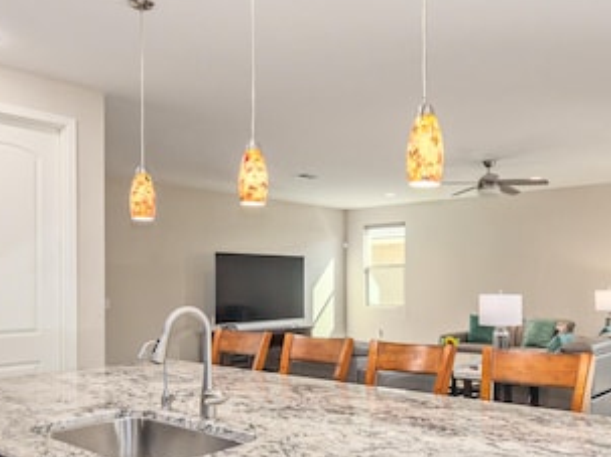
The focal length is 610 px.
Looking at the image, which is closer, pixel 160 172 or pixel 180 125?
pixel 180 125

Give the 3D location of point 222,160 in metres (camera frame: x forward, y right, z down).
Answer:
(6.29, -0.80, -0.66)

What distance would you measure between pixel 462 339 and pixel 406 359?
4867 mm

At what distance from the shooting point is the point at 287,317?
28.9 feet

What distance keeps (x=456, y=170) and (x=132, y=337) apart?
4251 mm

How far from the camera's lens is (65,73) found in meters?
3.88

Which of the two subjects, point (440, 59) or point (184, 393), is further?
point (440, 59)

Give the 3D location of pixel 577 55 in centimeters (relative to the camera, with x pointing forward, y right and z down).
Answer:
(336, 151, -95)

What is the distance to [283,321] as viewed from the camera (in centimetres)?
871

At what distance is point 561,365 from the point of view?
6.56 feet

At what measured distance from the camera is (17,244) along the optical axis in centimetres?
377

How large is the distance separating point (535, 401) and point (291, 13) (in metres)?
3.00

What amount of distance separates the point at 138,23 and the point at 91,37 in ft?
1.10

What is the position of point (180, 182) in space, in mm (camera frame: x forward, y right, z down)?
(7657, -1490, -535)

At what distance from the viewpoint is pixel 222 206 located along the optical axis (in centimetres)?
842

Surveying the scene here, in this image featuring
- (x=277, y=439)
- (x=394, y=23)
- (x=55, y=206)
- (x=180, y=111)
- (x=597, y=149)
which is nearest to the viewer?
(x=277, y=439)

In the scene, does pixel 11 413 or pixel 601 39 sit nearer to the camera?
pixel 11 413

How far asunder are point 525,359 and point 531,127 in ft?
10.6

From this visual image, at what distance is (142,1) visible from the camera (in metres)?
2.89

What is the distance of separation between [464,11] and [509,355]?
63.9 inches

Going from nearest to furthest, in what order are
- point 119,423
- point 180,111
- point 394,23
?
point 119,423 → point 394,23 → point 180,111

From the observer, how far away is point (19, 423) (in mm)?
1911

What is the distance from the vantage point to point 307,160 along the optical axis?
628 cm
